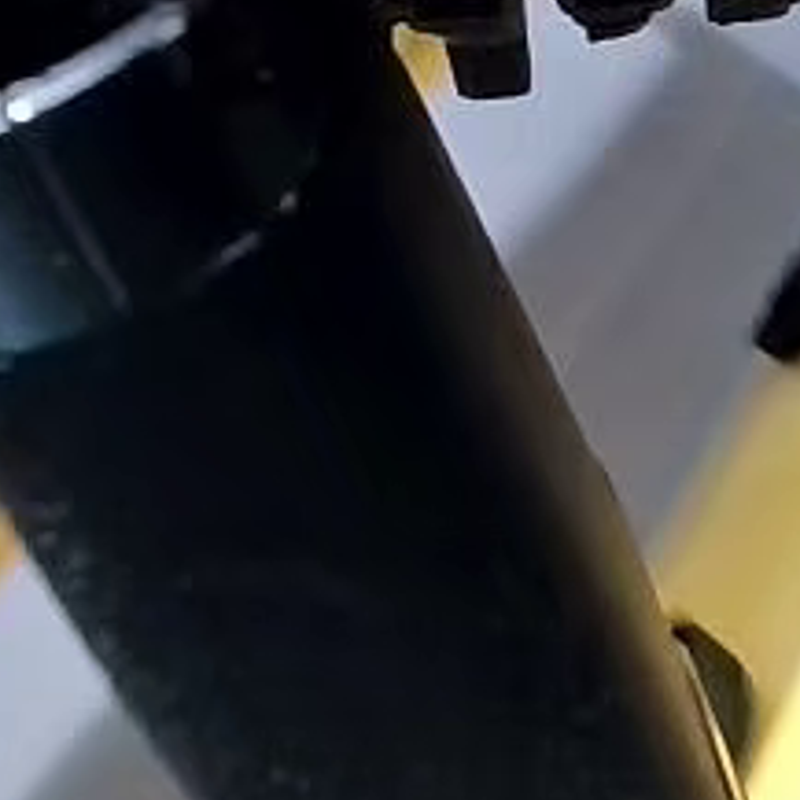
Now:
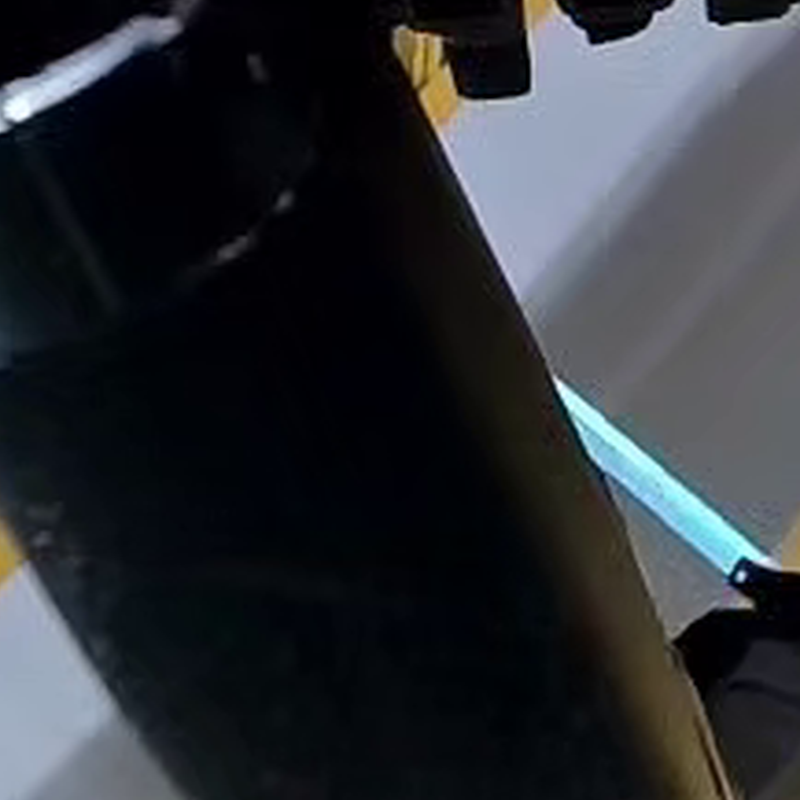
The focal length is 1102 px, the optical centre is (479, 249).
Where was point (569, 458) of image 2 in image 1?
on the gripper
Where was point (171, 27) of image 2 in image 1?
on the gripper
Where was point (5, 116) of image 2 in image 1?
on the gripper
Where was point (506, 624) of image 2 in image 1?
on the gripper
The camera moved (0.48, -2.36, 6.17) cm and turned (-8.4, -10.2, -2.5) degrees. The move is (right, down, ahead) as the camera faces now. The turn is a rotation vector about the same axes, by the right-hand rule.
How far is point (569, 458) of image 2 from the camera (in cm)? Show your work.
Match in image 1: it moves with the camera, so can't triangulate
Depth ≈ 6.9 cm
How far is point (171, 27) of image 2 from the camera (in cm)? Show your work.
Match in image 1: it moves with the camera, so can't triangulate
Depth ≈ 4.9 cm
